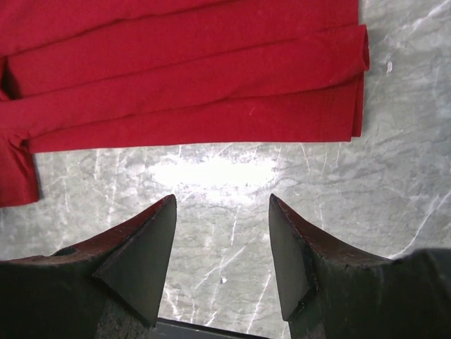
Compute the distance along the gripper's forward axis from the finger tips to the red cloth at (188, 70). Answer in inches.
~5.9 in.
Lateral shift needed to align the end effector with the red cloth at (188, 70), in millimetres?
35 mm to the left.
